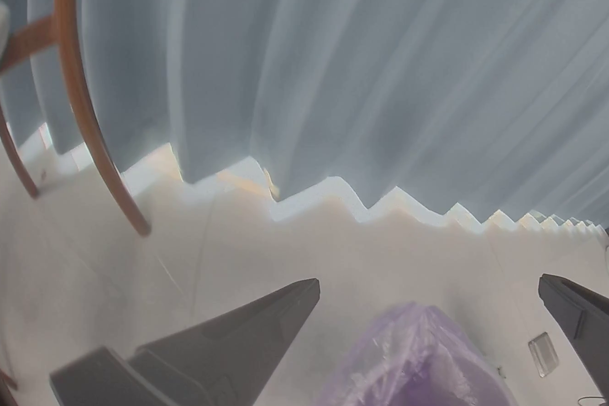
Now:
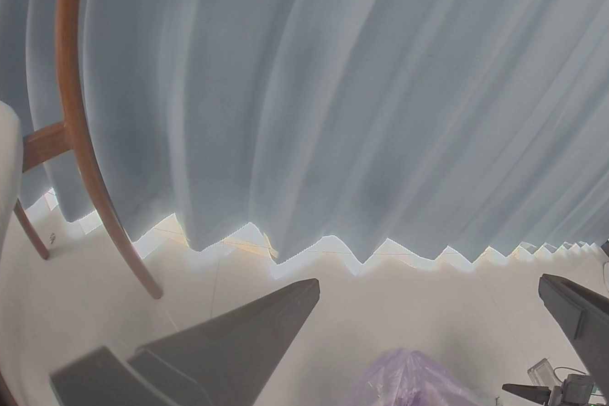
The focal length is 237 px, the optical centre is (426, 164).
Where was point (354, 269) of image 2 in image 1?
[358, 215]
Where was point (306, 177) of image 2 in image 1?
[316, 102]
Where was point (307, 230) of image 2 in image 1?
[312, 169]
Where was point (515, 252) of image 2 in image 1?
[524, 220]
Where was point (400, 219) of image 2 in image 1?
[412, 168]
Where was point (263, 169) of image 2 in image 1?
[268, 94]
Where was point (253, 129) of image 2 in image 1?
[261, 46]
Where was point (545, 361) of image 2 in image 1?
[545, 335]
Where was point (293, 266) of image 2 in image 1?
[294, 207]
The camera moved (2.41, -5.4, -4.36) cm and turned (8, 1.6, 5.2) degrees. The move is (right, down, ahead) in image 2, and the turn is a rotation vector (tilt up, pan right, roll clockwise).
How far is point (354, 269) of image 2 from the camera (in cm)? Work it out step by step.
Match in image 1: (358, 215)
Lens distortion: too large to triangulate
Depth ≈ 60.0 cm
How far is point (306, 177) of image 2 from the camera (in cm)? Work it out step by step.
Match in image 1: (316, 102)
Lens distortion: too large to triangulate
Depth ≈ 38.9 cm
